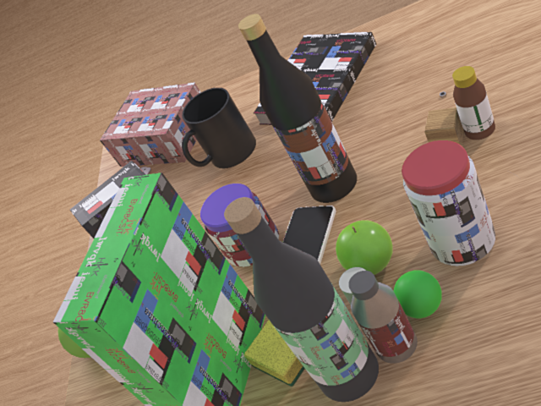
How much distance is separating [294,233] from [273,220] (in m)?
0.061

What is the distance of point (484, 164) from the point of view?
98.0cm

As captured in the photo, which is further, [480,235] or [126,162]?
[126,162]

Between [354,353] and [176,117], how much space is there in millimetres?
630

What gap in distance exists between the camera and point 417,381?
31.69 inches

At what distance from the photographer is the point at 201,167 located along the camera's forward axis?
1.250m

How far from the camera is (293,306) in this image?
2.298 ft

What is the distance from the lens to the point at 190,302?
0.809 meters

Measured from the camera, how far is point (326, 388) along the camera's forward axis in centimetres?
81.2

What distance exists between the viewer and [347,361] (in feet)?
2.546

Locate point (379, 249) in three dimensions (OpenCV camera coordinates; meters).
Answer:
(0.137, 0.058, 0.891)

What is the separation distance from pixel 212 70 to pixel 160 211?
88.06 inches

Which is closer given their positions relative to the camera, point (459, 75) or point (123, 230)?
point (123, 230)

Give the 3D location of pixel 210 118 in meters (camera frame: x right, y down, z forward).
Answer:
(-0.095, -0.134, 1.143)

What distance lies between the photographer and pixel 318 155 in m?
0.992

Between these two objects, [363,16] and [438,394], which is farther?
[363,16]

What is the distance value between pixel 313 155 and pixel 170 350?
0.358m
